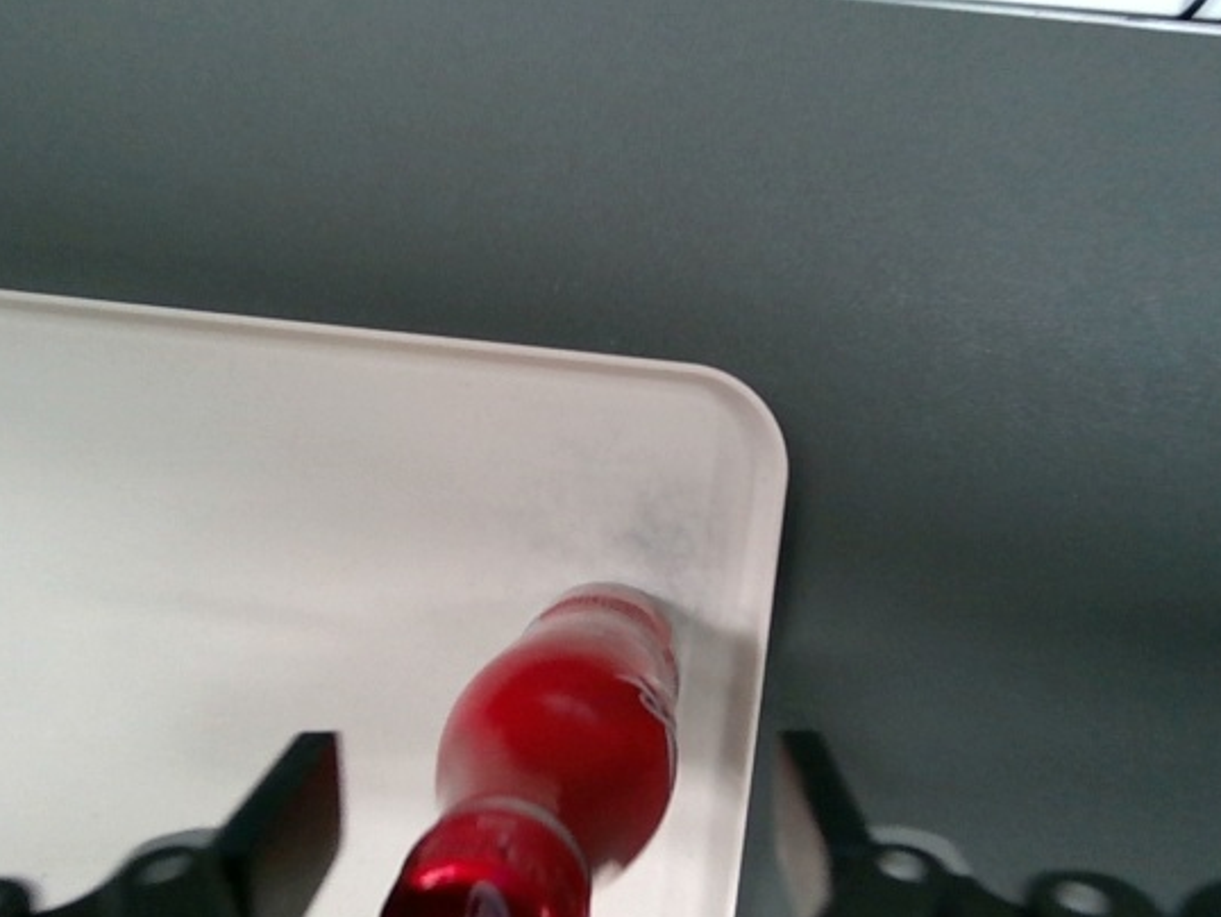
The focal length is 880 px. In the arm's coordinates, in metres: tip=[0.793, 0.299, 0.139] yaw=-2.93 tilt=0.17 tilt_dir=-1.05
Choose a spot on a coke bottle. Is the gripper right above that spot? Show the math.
Coke bottle: pixel (559, 791)
Spot straight below the gripper: (548, 759)
Gap right in the picture ≈ 0.002 m
Gap up in the picture ≈ -0.005 m
Picture right, in the arm's axes = (cos(yaw), sin(yaw)) = (cos(-2.93), sin(-2.93)) = (-0.978, -0.210)
Picture up, in the arm's axes = (-sin(yaw), cos(yaw)) = (0.210, -0.978)
Move = gap right × picture right + gap up × picture up = 0.002 × (-0.978, -0.210) + (-0.005) × (0.210, -0.978) = (-0.003, 0.004) m
Target = tip + move = (0.793, 0.299) + (-0.003, 0.004) = (0.790, 0.303) m
Distance to move = √((-0.003)² + 0.004²) = 0.005 m
Lined up (within 0.02 m)? 0.005 < 0.02, so yes
